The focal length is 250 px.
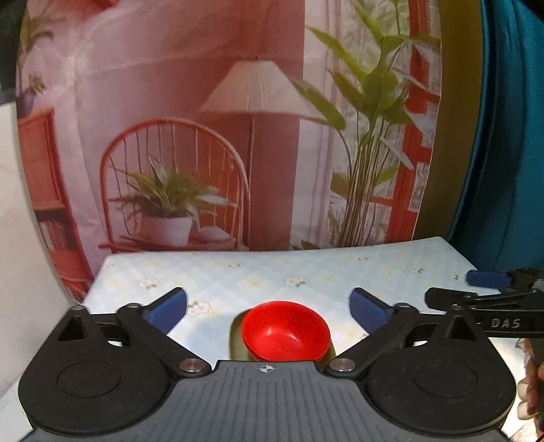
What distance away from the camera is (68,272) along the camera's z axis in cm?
69.8

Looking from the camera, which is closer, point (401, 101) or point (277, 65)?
point (277, 65)

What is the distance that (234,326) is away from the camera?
0.35 metres

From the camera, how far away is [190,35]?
0.42 metres

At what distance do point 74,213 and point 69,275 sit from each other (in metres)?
0.27

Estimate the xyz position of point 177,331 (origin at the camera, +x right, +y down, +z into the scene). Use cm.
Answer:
(-15.1, 17.2, 38.6)

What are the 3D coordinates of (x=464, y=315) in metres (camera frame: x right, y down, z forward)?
(0.078, 0.034, 0.074)

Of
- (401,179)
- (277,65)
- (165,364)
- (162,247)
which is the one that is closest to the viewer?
(165,364)

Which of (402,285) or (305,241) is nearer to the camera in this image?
(402,285)

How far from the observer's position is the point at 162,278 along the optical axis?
506 millimetres

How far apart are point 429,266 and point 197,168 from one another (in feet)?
2.07

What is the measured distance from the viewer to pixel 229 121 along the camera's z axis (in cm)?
53.3

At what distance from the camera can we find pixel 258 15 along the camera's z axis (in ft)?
1.35

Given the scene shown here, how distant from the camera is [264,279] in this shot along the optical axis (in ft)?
1.71

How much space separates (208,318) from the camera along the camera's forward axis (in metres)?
0.42

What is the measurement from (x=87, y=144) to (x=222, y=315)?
1.797 ft

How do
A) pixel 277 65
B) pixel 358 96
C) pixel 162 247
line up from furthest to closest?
pixel 162 247, pixel 358 96, pixel 277 65

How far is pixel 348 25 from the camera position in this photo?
16.72 inches

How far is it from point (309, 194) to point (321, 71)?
1.007 ft

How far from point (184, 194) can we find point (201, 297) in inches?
10.74

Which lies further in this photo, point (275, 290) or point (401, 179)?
point (401, 179)

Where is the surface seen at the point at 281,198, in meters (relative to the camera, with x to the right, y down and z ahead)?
(0.035, -0.078, 0.636)

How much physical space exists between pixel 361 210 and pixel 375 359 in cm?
64.2
